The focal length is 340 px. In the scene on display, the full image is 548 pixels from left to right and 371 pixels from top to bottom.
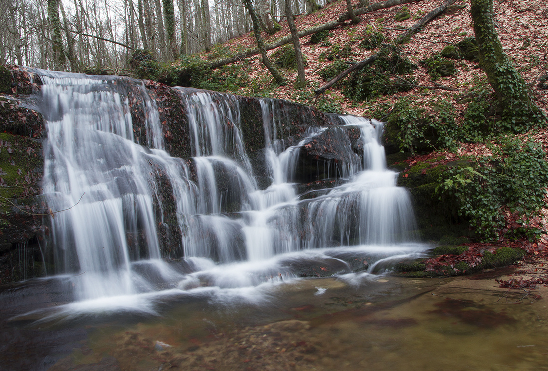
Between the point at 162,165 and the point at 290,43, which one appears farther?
the point at 290,43

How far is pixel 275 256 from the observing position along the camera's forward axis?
705 cm

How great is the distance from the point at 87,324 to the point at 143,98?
5.83 m

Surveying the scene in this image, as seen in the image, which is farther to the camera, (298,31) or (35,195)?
(298,31)

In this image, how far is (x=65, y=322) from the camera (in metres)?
4.12

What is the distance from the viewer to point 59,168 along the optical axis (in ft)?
20.2

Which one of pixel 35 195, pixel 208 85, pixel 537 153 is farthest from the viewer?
pixel 208 85

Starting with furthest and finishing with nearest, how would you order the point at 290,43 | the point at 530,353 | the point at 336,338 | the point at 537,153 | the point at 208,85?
the point at 290,43 → the point at 208,85 → the point at 537,153 → the point at 336,338 → the point at 530,353

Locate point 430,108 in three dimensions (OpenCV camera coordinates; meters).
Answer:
(4.73, -2.33, 10.25)

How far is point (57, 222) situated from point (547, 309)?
6.70 meters

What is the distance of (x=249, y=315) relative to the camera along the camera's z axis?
4332 millimetres

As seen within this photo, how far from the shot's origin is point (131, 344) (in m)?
3.56

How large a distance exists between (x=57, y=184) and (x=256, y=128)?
213 inches

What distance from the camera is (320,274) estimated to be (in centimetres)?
585

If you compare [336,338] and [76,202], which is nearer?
[336,338]

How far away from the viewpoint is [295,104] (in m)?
10.8

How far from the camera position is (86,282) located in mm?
5199

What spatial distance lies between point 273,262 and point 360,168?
14.7 feet

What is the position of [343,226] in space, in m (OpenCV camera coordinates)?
(1.53, 0.89, 7.42)

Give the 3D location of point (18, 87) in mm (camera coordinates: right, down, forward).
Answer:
(-5363, -2057, 7121)

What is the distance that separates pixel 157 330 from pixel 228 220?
11.5 ft

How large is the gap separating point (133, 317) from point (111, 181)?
9.90ft

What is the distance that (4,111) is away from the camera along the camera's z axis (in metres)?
6.15
